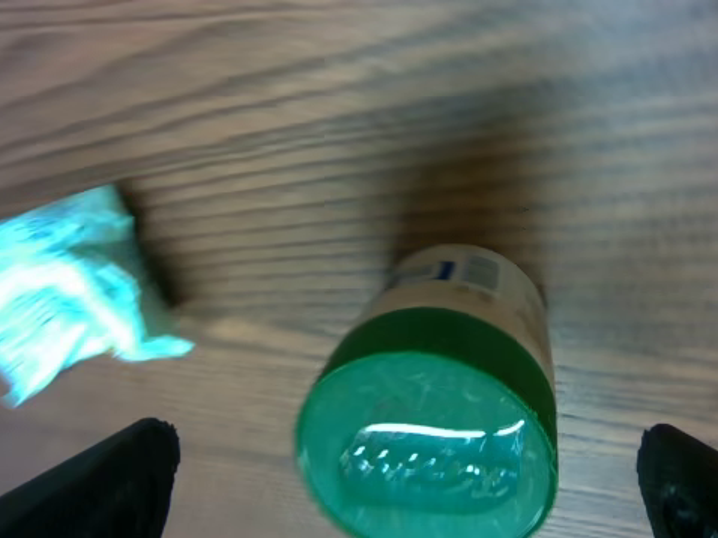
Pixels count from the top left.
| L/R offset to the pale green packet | left by 5.6 in |
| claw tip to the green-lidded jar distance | 0.8 in |
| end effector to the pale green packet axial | 3.7 in |
